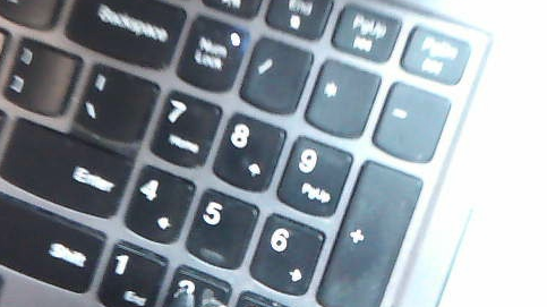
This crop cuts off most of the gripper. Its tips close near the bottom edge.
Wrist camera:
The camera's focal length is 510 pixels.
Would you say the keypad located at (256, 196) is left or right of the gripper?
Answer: right
